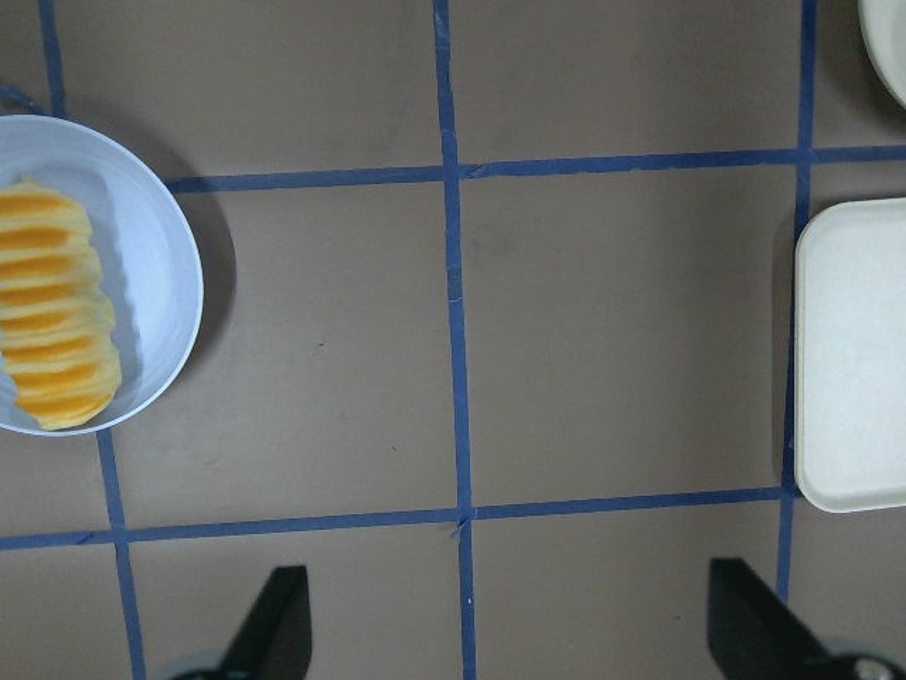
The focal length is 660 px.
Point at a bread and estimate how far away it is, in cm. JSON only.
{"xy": [61, 357], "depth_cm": 39.6}
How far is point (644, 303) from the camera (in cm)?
45.1
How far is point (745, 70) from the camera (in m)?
0.427
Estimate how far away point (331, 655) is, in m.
0.489
